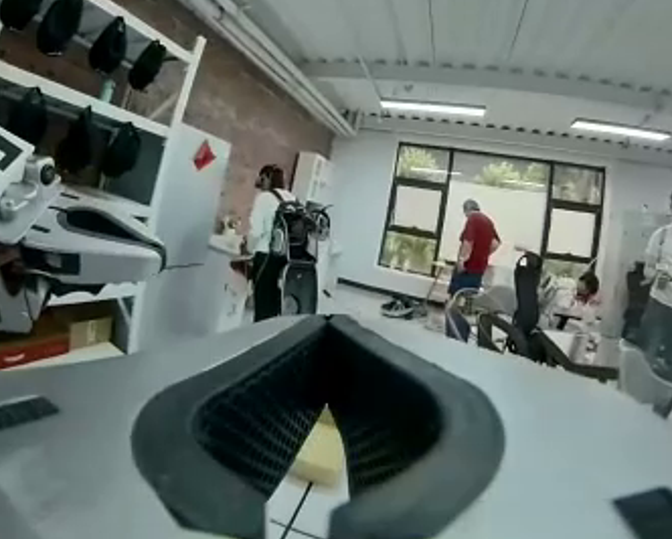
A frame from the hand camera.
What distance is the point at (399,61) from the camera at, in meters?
About 2.741 meters from the camera.
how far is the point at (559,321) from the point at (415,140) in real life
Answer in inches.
roughly 134.9 inches
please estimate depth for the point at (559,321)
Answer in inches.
That's 98.0 inches.
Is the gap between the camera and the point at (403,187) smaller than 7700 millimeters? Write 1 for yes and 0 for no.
1
